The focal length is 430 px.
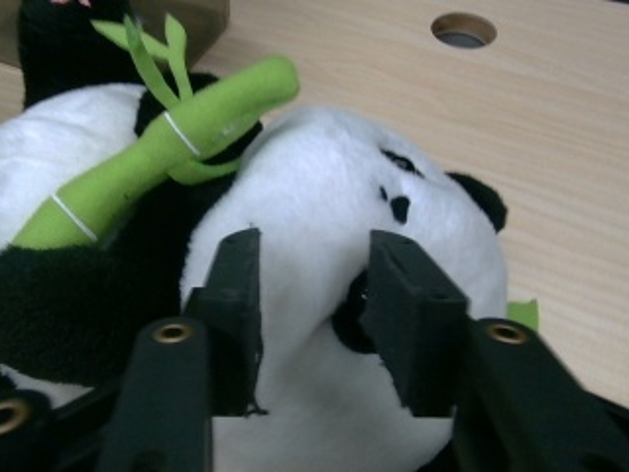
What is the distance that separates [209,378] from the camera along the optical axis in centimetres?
5.9

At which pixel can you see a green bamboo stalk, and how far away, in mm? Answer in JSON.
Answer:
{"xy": [158, 156], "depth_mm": 129}

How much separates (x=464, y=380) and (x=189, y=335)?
46mm

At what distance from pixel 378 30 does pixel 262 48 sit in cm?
9.5

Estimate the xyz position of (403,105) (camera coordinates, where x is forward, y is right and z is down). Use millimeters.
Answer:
(300, 61, -90)

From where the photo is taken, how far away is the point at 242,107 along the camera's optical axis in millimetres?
132

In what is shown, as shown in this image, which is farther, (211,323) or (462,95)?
(462,95)

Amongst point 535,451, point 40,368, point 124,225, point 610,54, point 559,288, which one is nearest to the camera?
point 535,451

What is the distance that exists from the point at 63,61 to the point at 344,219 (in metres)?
0.135

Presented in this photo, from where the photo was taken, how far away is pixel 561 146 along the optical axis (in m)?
0.280

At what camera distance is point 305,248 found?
0.124 metres

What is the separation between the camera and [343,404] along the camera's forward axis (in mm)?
128

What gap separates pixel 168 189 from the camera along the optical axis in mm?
143

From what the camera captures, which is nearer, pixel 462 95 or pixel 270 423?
pixel 270 423

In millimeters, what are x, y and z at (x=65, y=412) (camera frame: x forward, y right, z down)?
(58, -36, 25)

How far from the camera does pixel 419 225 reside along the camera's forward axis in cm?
11.8

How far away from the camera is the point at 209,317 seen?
71 mm

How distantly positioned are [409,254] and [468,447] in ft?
0.122
